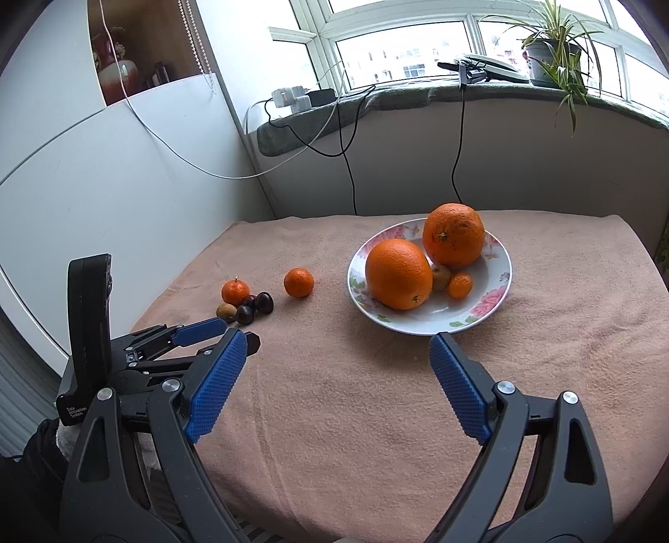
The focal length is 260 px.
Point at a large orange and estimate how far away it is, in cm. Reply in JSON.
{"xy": [398, 274], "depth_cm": 22.1}
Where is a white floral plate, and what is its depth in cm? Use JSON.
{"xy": [442, 313], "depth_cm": 23.0}
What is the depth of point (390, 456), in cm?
14.8
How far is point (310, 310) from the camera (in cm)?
30.0
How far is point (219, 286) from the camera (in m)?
0.397
